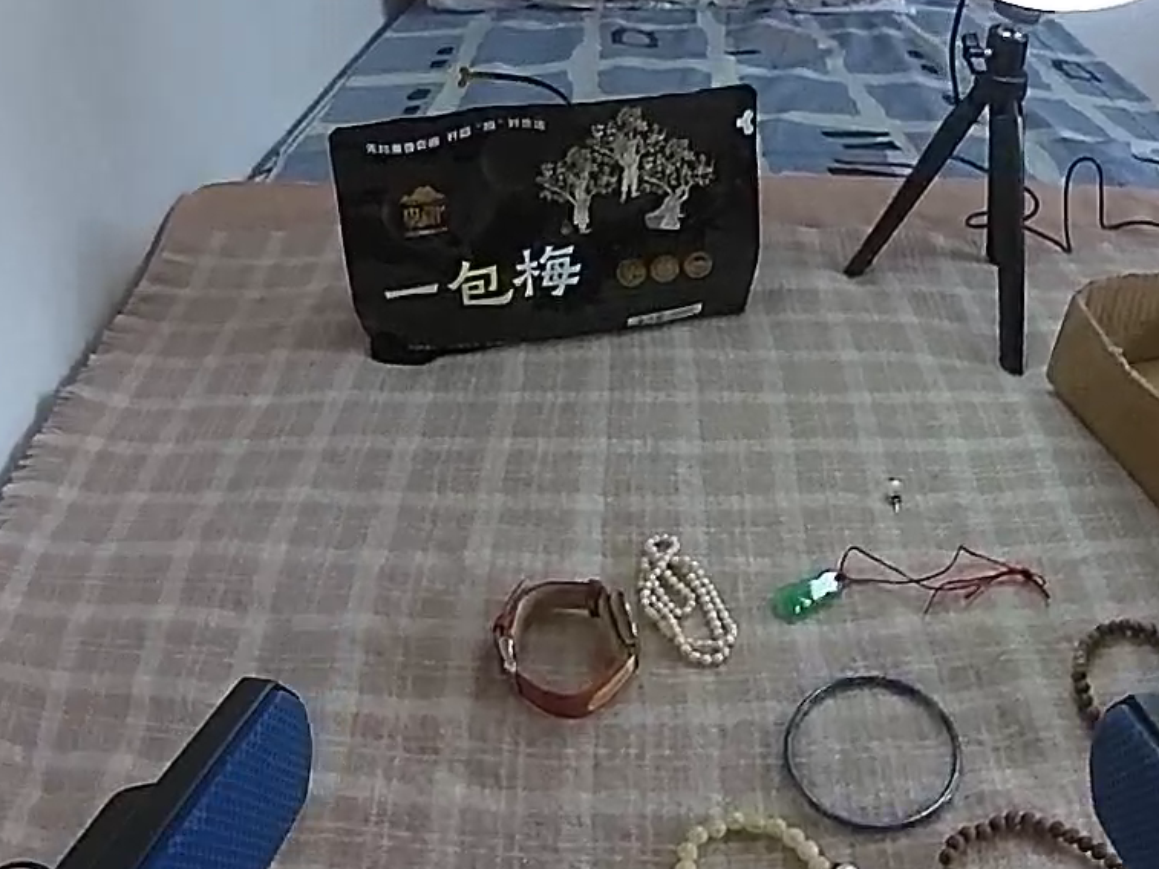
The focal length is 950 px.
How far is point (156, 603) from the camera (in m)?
0.38
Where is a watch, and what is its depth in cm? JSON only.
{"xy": [555, 595], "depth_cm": 38.7}
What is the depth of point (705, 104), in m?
0.49
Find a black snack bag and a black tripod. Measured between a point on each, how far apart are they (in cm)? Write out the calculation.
Black snack bag: pixel (555, 216), depth ≈ 51.1 cm
Black tripod: pixel (997, 98), depth ≈ 51.0 cm
Difference in the image plane ≈ 26.6 cm
Depth difference = 51.1 - 51.0 = 0.1 cm
Distance = sqrt(difference in the image plane^2 + depth difference^2) = sqrt(26.6^2 + 0.1^2) = 26.6 cm
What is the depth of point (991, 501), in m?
0.46
